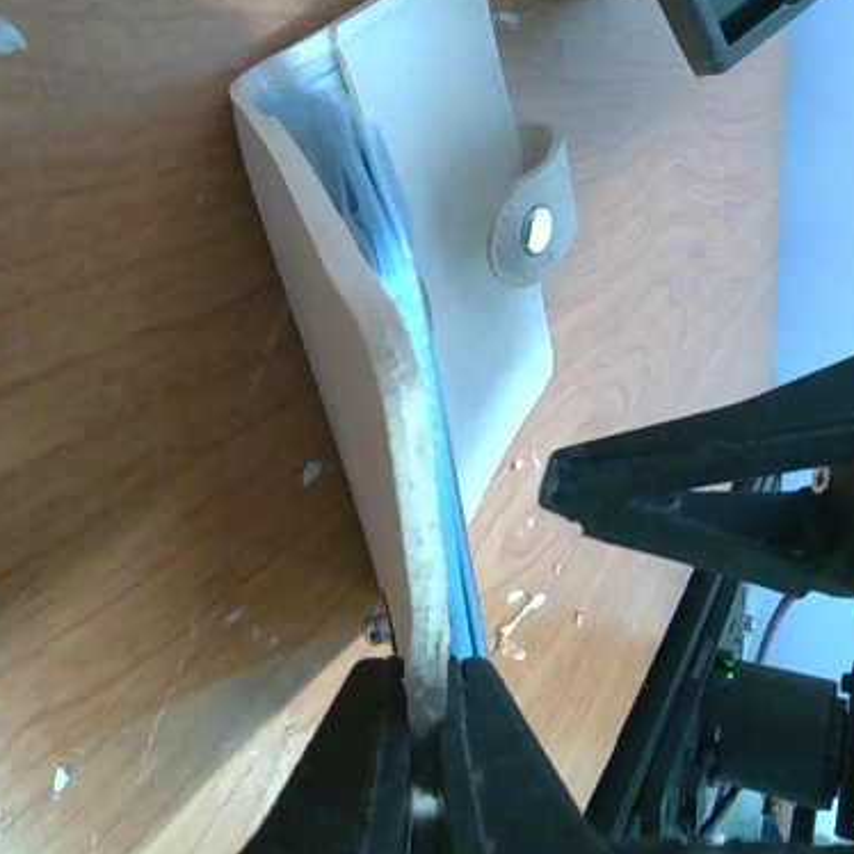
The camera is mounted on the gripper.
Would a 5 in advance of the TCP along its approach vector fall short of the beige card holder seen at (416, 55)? nope
